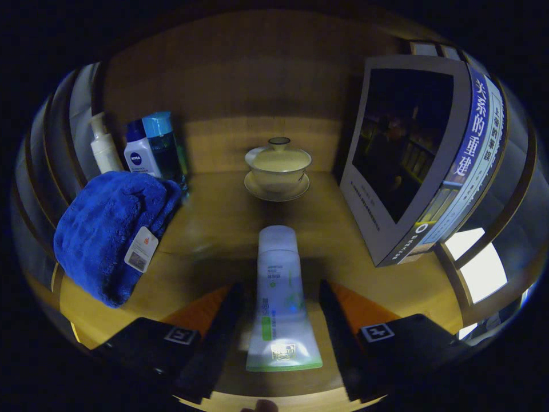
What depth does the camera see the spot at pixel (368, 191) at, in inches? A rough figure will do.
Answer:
8 inches
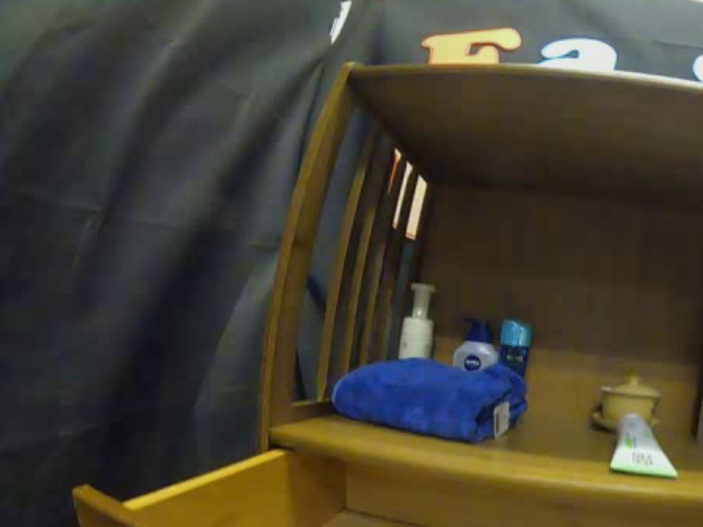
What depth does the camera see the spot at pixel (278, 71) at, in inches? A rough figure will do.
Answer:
53 inches
